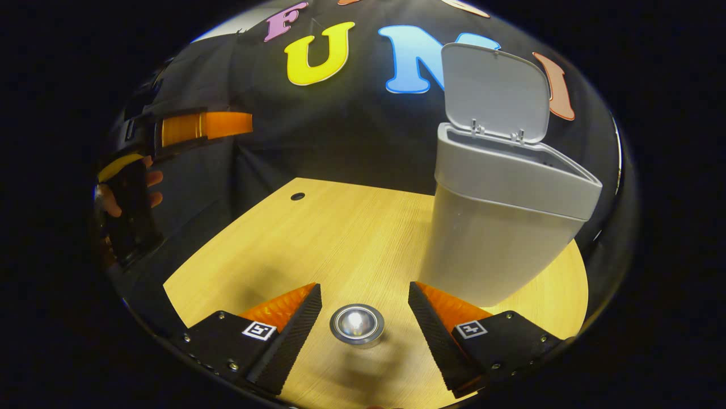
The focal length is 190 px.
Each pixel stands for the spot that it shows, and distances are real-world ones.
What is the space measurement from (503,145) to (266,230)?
1.958ft

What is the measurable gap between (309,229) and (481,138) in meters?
0.442

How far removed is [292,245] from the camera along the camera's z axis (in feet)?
1.329

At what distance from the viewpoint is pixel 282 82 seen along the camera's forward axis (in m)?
0.451

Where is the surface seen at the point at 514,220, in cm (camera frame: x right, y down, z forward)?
(14.5, 1.1, 12.9)

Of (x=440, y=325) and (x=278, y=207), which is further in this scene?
(x=278, y=207)

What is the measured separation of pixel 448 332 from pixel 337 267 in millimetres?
299

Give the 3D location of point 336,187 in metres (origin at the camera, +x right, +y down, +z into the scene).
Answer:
(-0.097, -0.092, 0.643)

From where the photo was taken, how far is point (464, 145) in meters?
0.125

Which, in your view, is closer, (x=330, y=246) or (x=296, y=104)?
(x=330, y=246)

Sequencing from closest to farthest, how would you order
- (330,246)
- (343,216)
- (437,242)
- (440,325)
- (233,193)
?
(440,325) < (437,242) < (330,246) < (343,216) < (233,193)

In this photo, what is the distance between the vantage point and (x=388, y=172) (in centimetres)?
56.1

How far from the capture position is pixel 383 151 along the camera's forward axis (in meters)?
0.519

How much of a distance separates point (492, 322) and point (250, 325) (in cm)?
12.6

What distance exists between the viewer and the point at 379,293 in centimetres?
28.5

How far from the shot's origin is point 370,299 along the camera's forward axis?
0.277m

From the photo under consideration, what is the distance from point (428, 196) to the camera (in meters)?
0.538

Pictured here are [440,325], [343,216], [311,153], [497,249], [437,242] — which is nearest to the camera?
[440,325]

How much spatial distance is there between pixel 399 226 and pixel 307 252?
229 millimetres

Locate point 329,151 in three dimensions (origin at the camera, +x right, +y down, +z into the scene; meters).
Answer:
(-0.118, -0.230, 0.594)

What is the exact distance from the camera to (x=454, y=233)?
17.8cm

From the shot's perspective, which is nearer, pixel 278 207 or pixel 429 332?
pixel 429 332

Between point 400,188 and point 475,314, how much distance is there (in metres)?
0.527
